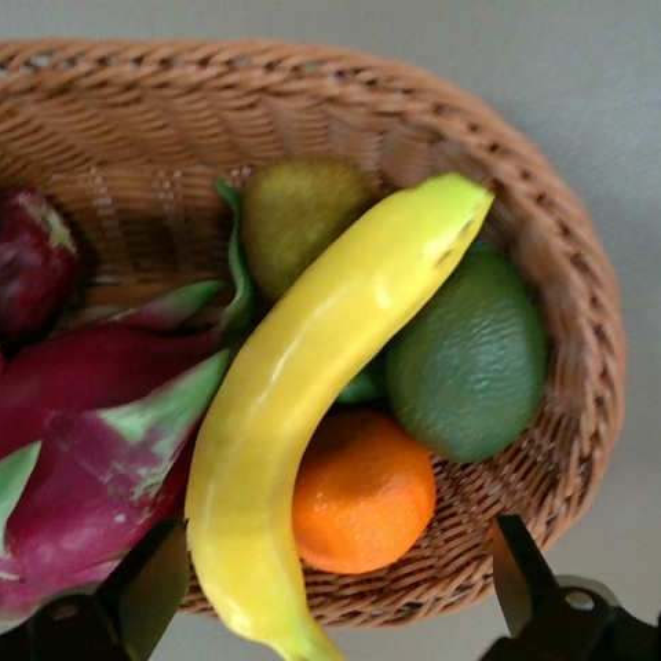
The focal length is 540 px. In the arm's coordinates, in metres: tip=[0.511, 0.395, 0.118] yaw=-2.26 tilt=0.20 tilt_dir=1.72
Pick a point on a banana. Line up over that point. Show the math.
Banana: pixel (310, 413)
Where the gripper would land: (368, 434)
Gap right in the image ≈ -0.016 m
Gap up in the image ≈ 0.021 m
Image right, in the arm's axes = (cos(yaw), sin(yaw)) = (cos(-2.26), sin(-2.26)) = (-0.636, -0.772)
Image up, in the arm's axes = (-sin(yaw), cos(yaw)) = (0.772, -0.636)
Move = gap right × image right + gap up × image up = -0.016 × (-0.636, -0.772) + 0.021 × (0.772, -0.636) = (0.026, -0.001) m
Target = tip + move = (0.511, 0.395) + (0.026, -0.001) = (0.537, 0.394) m
Distance to move = √(0.026² + (-0.001)²) = 0.026 m
Lined up to begin with (within 0.02 m)? 0.026 ≥ 0.02, so no
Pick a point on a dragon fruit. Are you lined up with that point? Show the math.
Dragon fruit: pixel (69, 442)
Where the gripper would land: (368, 434)
Gap right in the image ≈ -0.105 m
Gap up in the image ≈ 0.012 m
Image right, in the arm's axes = (cos(yaw), sin(yaw)) = (cos(-2.26), sin(-2.26)) = (-0.636, -0.772)
Image up, in the arm's axes = (-sin(yaw), cos(yaw)) = (0.772, -0.636)
Move = gap right × image right + gap up × image up = -0.105 × (-0.636, -0.772) + 0.012 × (0.772, -0.636) = (0.076, 0.073) m
Target = tip + move = (0.511, 0.395) + (0.076, 0.073) = (0.587, 0.468) m
Distance to move = √(0.076² + 0.073²) = 0.105 m
Lined up (within 0.02 m)? 0.105 ≥ 0.02, so no
